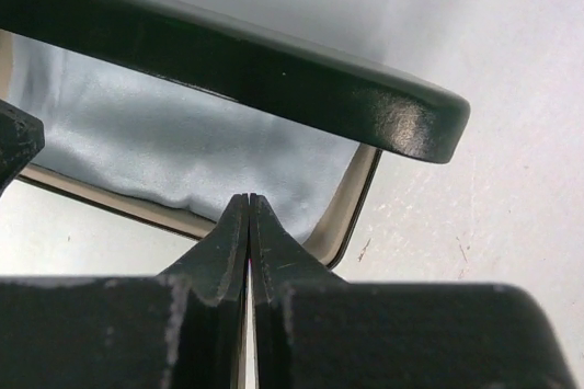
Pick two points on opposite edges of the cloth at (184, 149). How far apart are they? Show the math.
True size ≈ 13.8 cm
Edges: (9, 96), (332, 195)
Size in pixels = √((332 - 9)² + (195 - 96)²) = 338 px
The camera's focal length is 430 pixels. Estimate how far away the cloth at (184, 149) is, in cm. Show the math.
Depth = focal length × true size / size in pixels = 430 × 13.8 / 338 = 17.6 cm
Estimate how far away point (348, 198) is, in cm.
16.8
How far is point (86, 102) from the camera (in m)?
0.175
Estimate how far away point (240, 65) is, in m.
0.090
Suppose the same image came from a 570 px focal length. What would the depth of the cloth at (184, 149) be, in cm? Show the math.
Depth = focal length × true size / size in pixels = 570 × 13.8 / 338 = 23.3 cm
